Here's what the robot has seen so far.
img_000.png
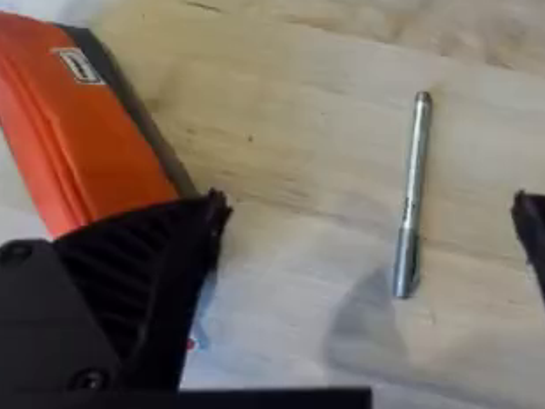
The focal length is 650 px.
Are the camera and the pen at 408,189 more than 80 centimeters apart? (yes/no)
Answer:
No
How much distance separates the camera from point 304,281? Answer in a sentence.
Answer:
The depth is 43.5 centimeters.
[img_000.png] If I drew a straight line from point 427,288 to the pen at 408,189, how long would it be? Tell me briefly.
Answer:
About 6.7 centimeters apart.
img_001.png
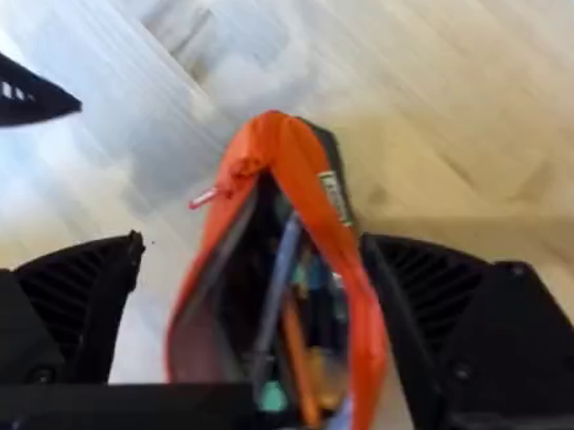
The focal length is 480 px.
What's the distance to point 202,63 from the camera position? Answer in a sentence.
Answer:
Its depth is about 36.9 centimeters.
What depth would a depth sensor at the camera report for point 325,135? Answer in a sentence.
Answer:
The camera is 34.3 centimeters from point 325,135.
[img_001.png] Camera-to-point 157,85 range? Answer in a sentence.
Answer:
It's roughly 37.4 centimeters from the lens.
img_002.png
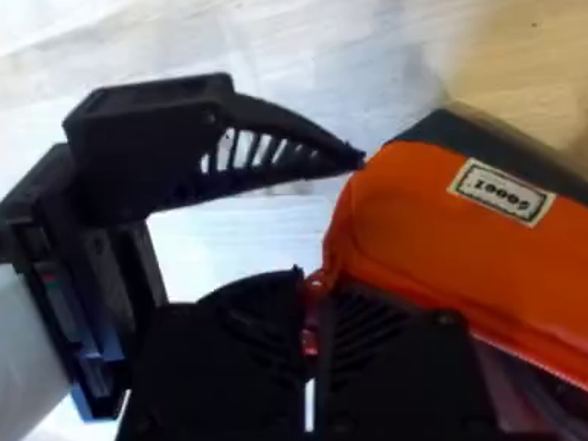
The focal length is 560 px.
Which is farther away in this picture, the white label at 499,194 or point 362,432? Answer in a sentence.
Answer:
It would be the white label at 499,194.
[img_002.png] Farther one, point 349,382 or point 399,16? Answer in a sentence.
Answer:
Point 399,16 is the more distant one.
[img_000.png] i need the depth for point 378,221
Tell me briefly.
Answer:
Estimated at 43.1 centimeters.
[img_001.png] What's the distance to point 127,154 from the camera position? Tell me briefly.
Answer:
37.7 centimeters.
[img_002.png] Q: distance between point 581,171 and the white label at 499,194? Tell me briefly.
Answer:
approx 5.2 centimeters
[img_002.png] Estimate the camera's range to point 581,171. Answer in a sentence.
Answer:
I'd say 24.8 centimeters.
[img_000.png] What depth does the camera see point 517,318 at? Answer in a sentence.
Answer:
It's 40.0 centimeters away.
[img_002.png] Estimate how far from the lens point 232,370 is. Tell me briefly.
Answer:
Looks like 12.5 centimeters.
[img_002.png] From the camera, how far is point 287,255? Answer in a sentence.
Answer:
That's 37.2 centimeters.
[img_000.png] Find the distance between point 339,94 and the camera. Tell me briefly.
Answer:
About 45.5 centimeters.
